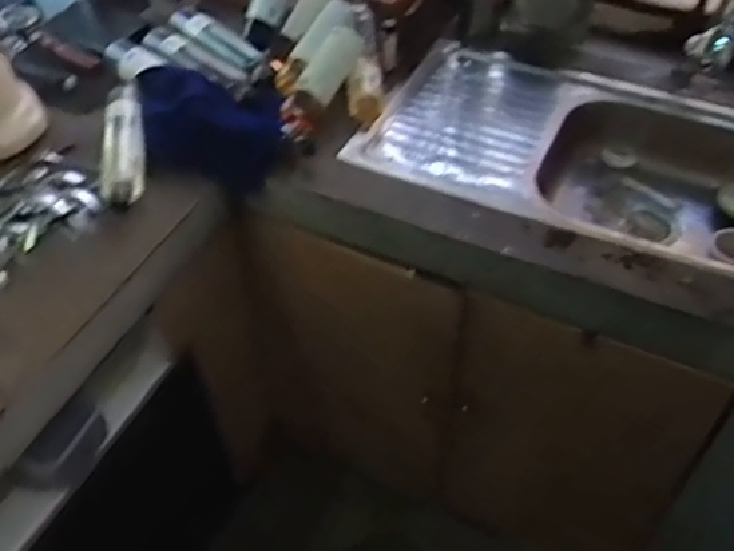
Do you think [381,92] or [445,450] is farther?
[445,450]

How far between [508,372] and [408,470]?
0.436 meters

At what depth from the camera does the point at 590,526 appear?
4.970 feet

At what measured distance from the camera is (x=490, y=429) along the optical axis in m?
1.428

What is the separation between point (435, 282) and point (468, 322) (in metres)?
0.096

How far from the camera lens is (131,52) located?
1.390 metres

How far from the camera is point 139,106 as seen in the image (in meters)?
1.278

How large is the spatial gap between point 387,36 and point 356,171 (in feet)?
0.979

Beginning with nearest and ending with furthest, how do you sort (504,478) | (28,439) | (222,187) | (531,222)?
(28,439)
(531,222)
(222,187)
(504,478)

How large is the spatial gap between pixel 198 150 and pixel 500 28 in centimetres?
75.8

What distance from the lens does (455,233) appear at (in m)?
1.165

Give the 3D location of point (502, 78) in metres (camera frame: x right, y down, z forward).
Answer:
(0.272, -0.397, 1.519)

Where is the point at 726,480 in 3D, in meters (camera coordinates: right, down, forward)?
(0.612, 0.349, 1.281)

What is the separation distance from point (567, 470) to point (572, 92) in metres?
0.717

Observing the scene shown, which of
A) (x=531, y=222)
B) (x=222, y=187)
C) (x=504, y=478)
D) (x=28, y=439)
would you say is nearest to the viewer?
(x=28, y=439)

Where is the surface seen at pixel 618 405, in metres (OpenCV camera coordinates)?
(0.418, 0.217, 1.252)

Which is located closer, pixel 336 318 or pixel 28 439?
pixel 28 439

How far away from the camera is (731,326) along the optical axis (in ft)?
3.383

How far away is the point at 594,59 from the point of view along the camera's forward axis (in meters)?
1.521

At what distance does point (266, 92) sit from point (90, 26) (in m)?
0.523

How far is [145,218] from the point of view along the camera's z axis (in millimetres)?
1188

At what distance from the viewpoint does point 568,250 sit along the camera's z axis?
44.52 inches
